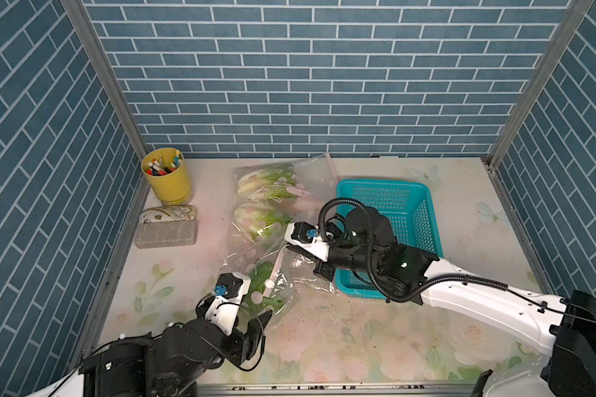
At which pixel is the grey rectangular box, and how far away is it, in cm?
(168, 233), 101.2 cm
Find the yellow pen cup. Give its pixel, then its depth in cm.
(164, 167), 107.9 cm
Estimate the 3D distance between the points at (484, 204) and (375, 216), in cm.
68.8
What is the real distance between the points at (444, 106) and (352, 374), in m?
0.80
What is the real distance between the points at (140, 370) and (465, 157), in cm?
115.5
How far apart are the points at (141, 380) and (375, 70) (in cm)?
89.3
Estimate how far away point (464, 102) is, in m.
1.10
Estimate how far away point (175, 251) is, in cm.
101.0
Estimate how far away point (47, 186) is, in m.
0.79
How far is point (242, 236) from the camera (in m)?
0.99
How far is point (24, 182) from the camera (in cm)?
72.8
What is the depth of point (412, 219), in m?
1.07
